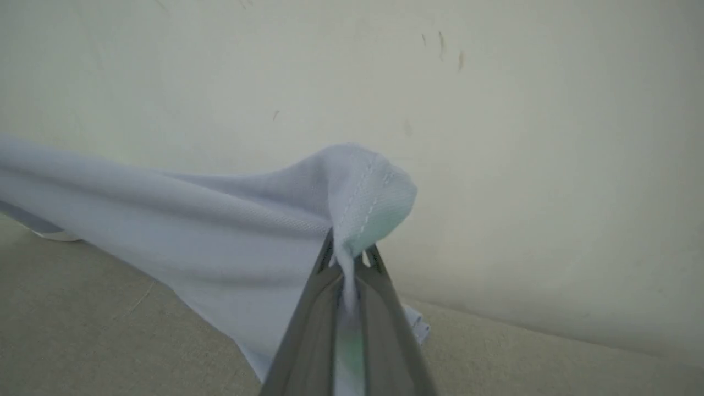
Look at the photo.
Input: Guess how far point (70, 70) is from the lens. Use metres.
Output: 0.35 m
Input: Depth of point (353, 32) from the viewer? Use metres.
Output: 0.26 m
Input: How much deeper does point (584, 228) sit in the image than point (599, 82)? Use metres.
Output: 0.08 m
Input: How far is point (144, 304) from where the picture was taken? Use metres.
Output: 0.25 m
